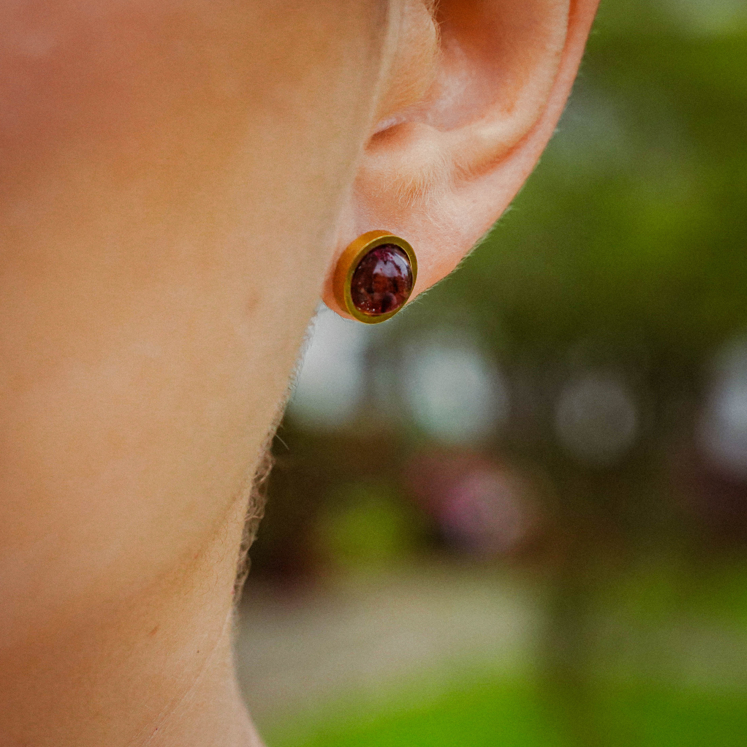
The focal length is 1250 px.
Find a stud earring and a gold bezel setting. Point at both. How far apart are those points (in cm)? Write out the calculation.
Stud earring: pixel (375, 276), depth ≈ 15.6 cm
Gold bezel setting: pixel (353, 264), depth ≈ 15.3 cm
Gap in the image plane ≈ 0.3 cm
Depth gap = 15.6 - 15.3 = 0.3 cm
Distance = √(gap in the image plane² + depth gap²) = √(0.3² + 0.3²) = 0.4 cm
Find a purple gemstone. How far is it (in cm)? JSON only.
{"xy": [382, 281], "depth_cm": 15.7}
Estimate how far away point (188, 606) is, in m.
0.16
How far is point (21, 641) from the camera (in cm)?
13.7
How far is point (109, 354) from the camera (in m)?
0.13
